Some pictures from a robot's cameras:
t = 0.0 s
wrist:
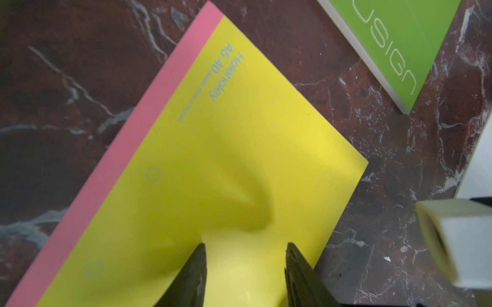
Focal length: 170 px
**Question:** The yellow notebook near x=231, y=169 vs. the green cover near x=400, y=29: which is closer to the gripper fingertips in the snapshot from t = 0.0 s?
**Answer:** yellow notebook

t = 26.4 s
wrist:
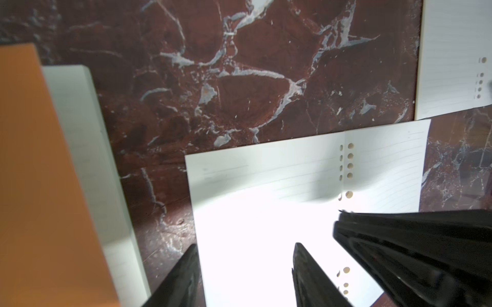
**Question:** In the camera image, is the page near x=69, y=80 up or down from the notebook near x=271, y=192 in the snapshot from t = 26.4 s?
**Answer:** up

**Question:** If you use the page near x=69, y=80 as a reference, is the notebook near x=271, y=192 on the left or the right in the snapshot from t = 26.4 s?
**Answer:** right

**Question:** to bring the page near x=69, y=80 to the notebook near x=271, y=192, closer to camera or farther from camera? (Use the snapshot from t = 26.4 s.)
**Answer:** farther

